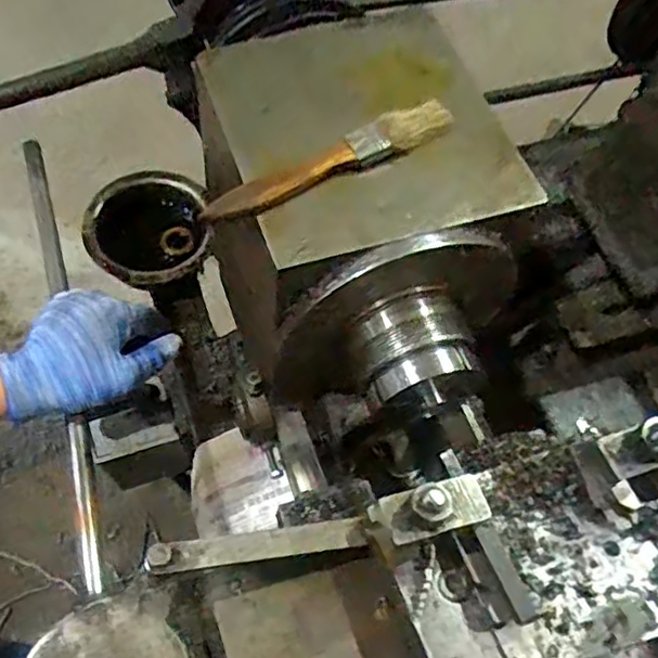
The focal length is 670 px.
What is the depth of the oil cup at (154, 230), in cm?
67.2
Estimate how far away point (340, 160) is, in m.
0.366
